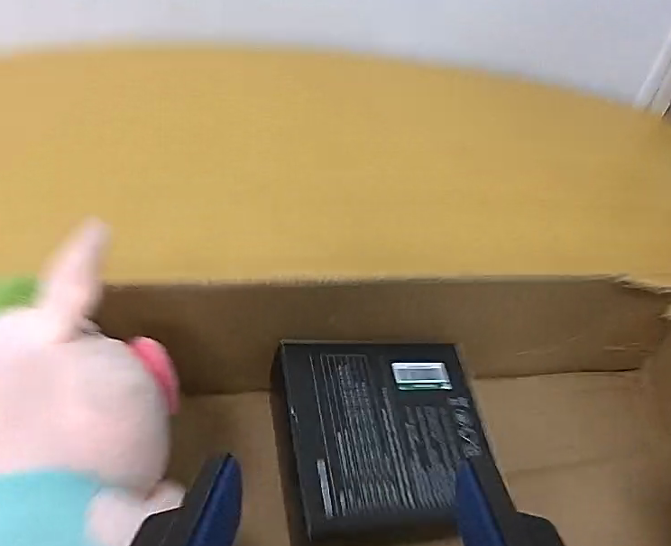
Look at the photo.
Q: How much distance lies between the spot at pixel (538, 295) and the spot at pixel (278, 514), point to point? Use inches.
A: Close to 7.3 inches.
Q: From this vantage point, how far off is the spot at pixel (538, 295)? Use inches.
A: Roughly 11.9 inches from the viewpoint.
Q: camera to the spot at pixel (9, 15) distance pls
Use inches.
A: Maybe 20.5 inches.
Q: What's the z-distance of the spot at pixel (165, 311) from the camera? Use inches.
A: The depth is 10.0 inches.
